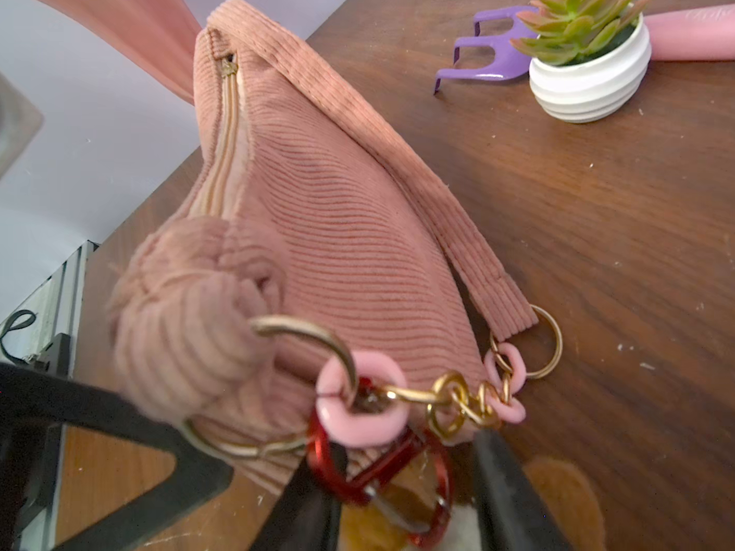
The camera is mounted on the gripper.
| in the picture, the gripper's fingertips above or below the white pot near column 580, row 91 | Below. |
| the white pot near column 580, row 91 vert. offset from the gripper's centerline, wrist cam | Up by 69mm. |
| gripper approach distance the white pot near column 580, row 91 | 157mm. |
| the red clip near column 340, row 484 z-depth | 78mm. |
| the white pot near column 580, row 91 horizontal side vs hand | Right. |
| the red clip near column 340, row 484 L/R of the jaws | Left. |
